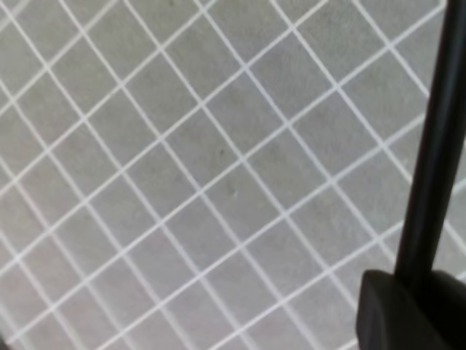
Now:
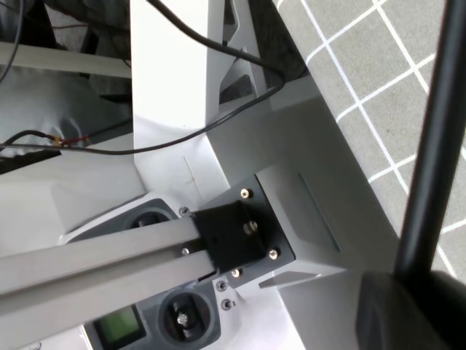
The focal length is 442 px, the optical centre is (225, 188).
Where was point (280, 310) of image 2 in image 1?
out of view
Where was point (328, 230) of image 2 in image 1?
out of view
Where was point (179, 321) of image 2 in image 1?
out of view
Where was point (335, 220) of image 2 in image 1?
out of view
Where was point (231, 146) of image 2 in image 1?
out of view
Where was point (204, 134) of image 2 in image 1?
out of view
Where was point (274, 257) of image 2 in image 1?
out of view
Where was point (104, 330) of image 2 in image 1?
out of view
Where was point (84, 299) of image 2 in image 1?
out of view
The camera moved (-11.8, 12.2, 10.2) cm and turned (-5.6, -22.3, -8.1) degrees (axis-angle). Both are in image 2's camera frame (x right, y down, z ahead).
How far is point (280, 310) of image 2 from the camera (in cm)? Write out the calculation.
Match in image 1: out of view, so can't triangulate
Depth by eye ≈ 45.7 cm
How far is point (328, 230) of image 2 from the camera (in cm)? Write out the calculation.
Match in image 1: out of view, so can't triangulate
Depth by eye ≈ 53.0 cm
